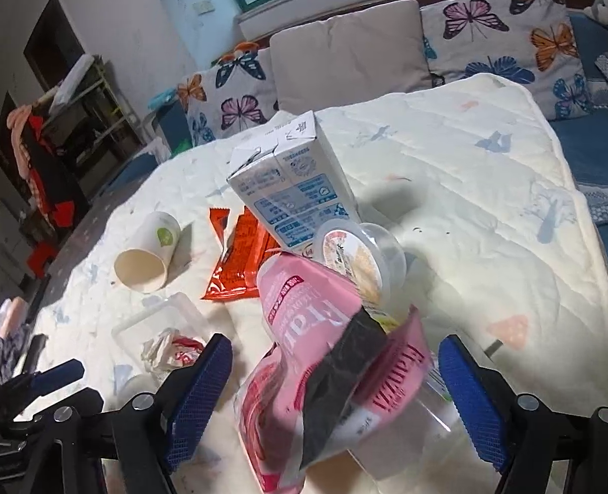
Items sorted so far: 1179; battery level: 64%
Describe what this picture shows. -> A gripper with blue pads is at a pink packet among a box, a paper cup, plastic containers and other packaging on a pale quilted cover, with cushions behind.
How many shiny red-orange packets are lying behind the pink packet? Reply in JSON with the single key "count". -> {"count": 1}
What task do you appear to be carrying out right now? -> I seem to be picking up discarded packaging from a quilted cover.
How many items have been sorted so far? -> 1179 items
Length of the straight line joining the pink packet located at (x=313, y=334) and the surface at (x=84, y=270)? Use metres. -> 0.59 meters
